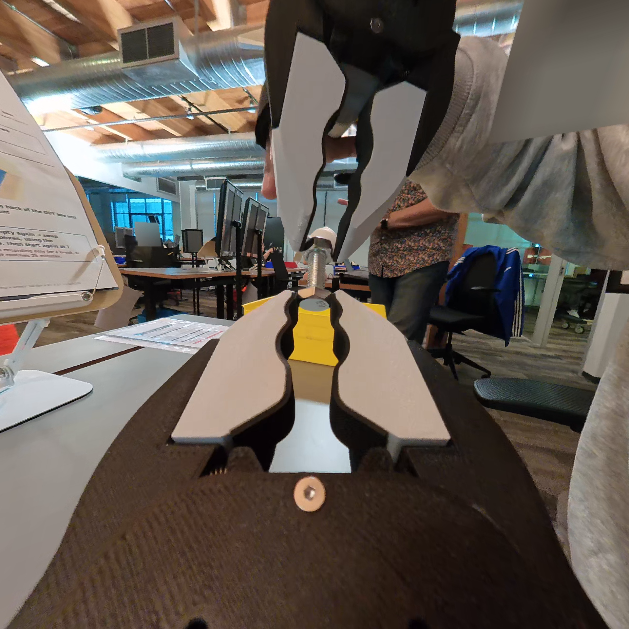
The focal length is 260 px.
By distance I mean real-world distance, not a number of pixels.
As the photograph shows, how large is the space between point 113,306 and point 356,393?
2.908m

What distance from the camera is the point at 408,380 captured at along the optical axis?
0.078 meters

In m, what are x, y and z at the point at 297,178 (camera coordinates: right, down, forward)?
(-0.008, -0.065, 0.125)

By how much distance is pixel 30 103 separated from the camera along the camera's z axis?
3.308 meters

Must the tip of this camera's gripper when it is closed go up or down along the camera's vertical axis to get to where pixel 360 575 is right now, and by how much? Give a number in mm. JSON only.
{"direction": "down", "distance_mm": 49}

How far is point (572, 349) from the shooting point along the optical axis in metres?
3.314

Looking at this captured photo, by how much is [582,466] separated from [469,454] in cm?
26.5

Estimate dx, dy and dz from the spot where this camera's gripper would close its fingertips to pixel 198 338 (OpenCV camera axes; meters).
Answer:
(-0.280, 0.067, 0.494)

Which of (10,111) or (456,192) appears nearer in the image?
(456,192)

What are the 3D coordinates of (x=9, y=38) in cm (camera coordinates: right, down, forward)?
(-342.7, -310.2, 297.0)

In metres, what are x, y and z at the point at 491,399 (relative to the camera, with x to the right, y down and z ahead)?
(0.246, 0.118, 0.366)

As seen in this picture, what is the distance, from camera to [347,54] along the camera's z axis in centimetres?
13.1

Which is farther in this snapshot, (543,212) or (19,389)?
(19,389)

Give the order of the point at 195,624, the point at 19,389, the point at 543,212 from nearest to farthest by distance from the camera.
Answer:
1. the point at 195,624
2. the point at 543,212
3. the point at 19,389

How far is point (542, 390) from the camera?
0.373m

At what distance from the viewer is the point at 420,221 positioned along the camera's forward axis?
1.154 metres

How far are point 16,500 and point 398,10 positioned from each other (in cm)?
41.2

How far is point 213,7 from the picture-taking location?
95.42 inches

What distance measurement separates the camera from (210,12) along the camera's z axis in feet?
7.942

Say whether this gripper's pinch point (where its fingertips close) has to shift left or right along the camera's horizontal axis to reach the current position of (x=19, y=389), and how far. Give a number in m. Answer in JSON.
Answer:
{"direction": "left", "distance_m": 0.408}

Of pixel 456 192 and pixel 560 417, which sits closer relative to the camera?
pixel 456 192

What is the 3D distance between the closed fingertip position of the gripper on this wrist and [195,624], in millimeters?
120

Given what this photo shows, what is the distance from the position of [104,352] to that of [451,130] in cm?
65.4

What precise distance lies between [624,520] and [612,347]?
309.8 centimetres

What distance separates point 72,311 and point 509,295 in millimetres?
2420

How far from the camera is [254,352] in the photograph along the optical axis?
8.9 centimetres

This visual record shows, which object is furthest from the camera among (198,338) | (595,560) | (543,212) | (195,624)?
(198,338)
